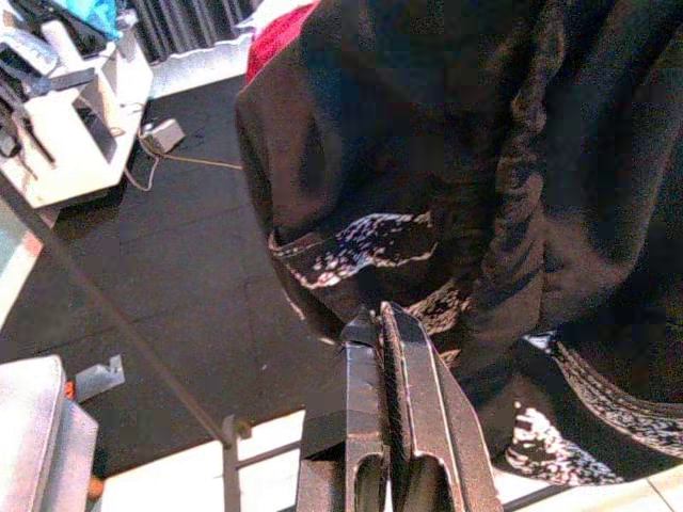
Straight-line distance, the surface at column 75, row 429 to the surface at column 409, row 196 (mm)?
Approximately 829 mm.

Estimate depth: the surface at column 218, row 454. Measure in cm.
About 89.0 cm.

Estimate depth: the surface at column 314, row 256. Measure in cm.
The depth is 25.4 cm.

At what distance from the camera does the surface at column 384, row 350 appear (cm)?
Maybe 8.7 cm.

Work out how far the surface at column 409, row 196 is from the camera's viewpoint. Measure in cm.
Roughly 22.0 cm from the viewpoint.

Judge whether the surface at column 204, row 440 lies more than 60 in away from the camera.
No

